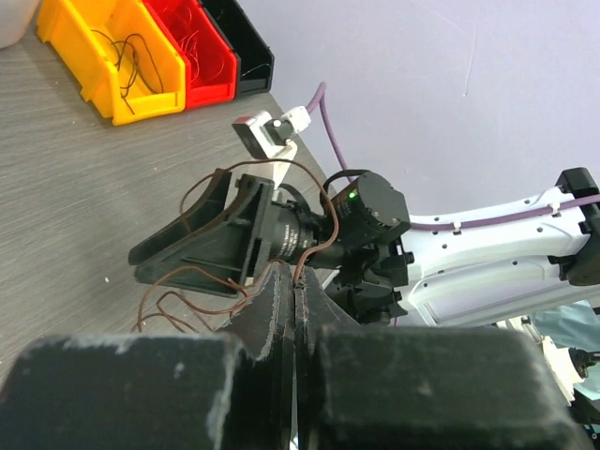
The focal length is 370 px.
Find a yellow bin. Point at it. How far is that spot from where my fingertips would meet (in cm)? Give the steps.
Where the fingertips would meet: at (292, 272), depth ≈ 14.9 cm
Yellow bin: at (127, 69), depth ≈ 53.2 cm
Ahead = object depth − fingertip depth = 53.2 − 14.9 = 38.3 cm
Right of the fingertips ≈ -24.9 cm
Down from the fingertips ≈ -24.8 cm
Straight-line distance = √(ahead² + right² + down²) = √(38.3² + (-24.9)² + (-24.8)²) = 52.0 cm
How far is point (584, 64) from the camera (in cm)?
56.8
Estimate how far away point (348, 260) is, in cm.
37.8
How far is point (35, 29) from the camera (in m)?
0.456
